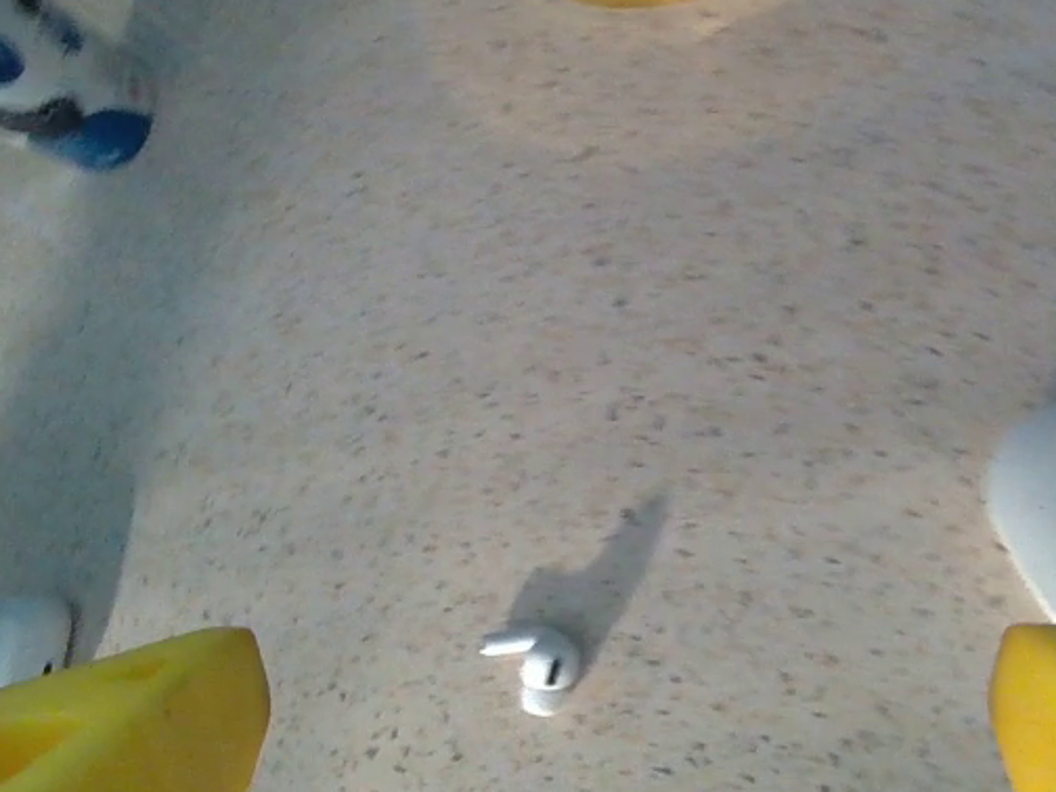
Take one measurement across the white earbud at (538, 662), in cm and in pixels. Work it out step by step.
Real span ~ 2.4 cm
Opposite edges: (514, 629), (565, 698)
Span in pixels = sqrt((565 - 514)**2 + (698 - 629)**2) = 86 px
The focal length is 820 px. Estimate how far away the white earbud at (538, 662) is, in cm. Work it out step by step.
Distance = focal length * real span / span in pixels = 820 * 2.4 / 86 = 22.9 cm
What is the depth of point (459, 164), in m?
0.315
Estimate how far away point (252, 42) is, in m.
0.407
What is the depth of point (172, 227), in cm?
38.7
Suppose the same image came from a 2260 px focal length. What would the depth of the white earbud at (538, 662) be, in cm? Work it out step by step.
Distance = focal length * real span / span in pixels = 2260 * 2.4 / 86 = 63.1 cm
